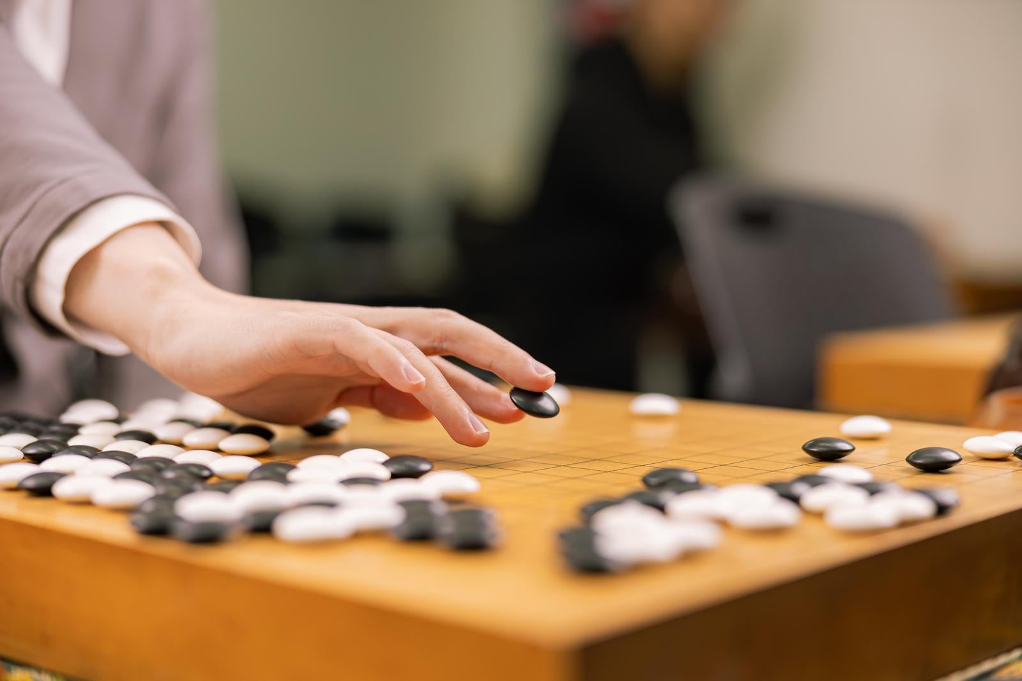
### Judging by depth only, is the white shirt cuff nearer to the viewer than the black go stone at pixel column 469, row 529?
no

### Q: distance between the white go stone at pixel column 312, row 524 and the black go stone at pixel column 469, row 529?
approx 4.8 cm

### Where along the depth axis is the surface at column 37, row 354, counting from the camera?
86.6 cm from the camera.

